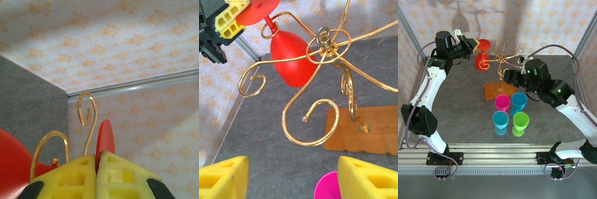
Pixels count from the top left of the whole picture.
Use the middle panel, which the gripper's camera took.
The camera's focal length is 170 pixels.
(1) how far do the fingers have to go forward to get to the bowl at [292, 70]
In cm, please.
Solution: Around 22.4 cm
